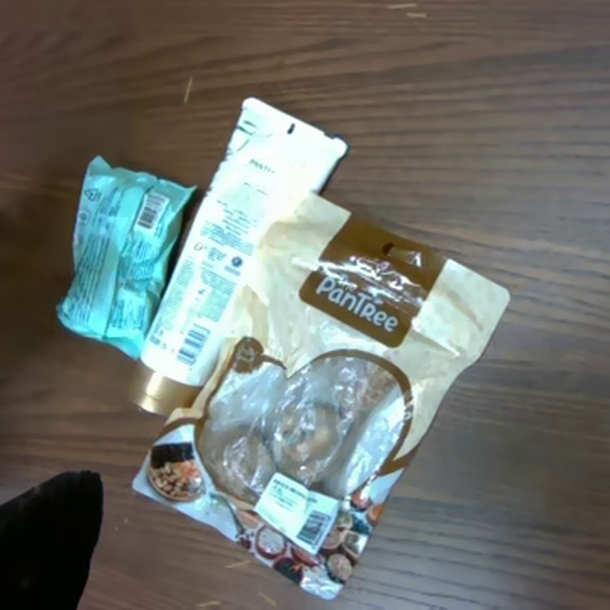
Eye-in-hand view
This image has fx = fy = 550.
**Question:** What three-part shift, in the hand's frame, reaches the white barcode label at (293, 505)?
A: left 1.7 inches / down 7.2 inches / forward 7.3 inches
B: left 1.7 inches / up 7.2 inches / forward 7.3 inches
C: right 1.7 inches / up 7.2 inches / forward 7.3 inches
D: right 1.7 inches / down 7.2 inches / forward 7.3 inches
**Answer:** A

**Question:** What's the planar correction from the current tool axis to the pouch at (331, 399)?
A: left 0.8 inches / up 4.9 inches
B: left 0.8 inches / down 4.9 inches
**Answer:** B

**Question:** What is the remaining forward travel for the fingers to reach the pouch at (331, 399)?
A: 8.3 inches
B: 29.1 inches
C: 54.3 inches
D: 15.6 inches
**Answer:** A

